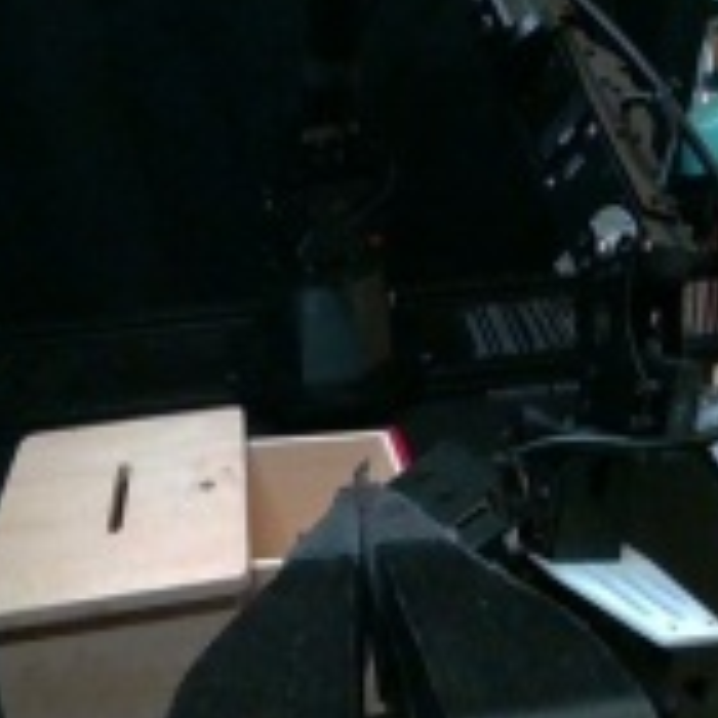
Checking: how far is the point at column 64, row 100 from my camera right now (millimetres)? About 928 mm from the camera.
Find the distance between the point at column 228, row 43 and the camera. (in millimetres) I'd say 928 mm.
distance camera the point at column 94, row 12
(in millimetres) It's roughly 905 mm from the lens.
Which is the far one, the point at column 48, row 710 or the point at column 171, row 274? The farther one is the point at column 171, row 274.
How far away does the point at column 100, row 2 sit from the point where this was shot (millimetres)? Around 902 mm.
